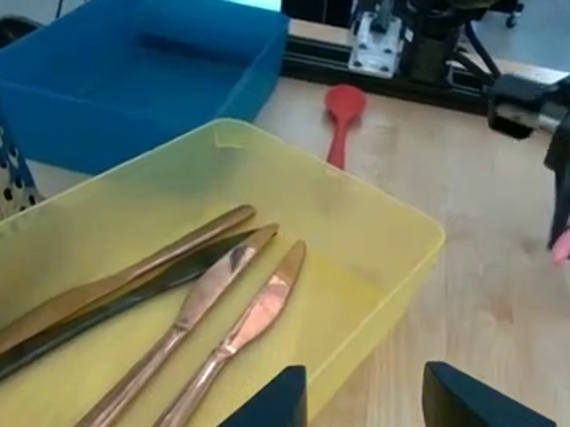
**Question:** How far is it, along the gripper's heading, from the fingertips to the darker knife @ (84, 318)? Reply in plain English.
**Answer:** I'd say 7.6 inches.

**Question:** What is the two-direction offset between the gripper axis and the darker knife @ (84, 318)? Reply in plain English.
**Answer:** It's 5.9 inches to the left and 2.7 inches down.

